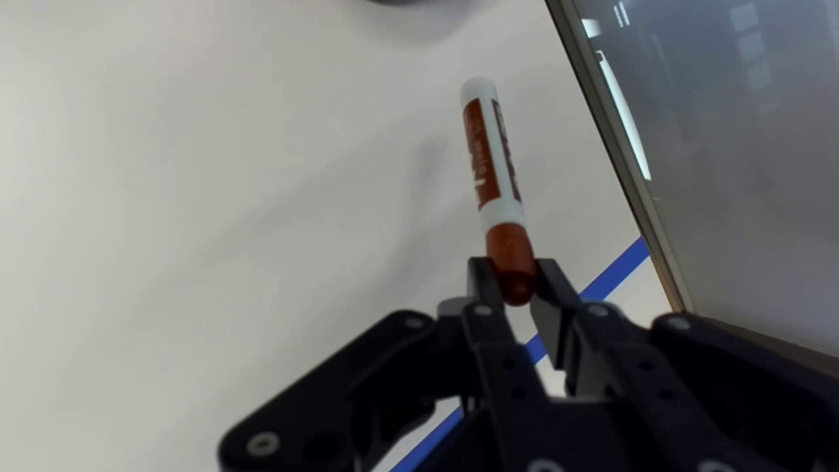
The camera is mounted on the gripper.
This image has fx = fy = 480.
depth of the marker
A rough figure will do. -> 19 cm
